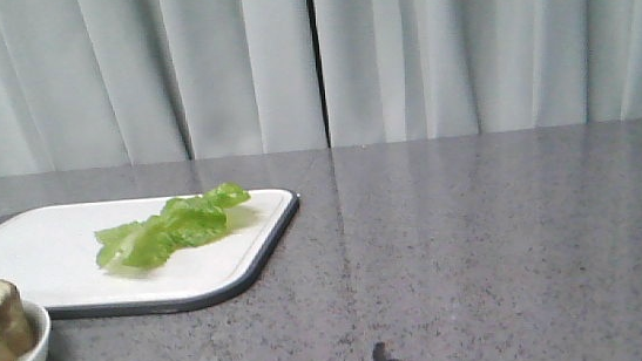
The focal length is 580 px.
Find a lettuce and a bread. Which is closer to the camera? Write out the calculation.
Lettuce: pixel (195, 220), depth: about 49.4 cm
Bread: pixel (9, 334), depth: about 34.7 cm
Compare the depths: 34.7 < 49.4
Closer to the camera: bread
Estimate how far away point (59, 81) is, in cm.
76.8
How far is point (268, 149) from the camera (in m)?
0.80
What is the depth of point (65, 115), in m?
0.79
